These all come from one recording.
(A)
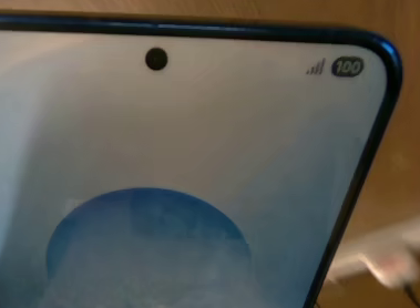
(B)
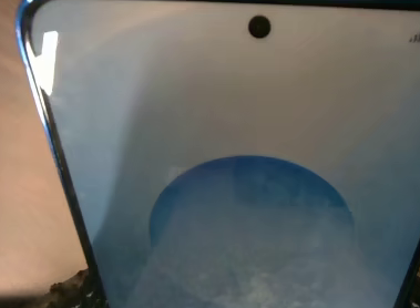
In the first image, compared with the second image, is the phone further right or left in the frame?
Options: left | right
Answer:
left
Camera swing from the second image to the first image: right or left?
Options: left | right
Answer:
right
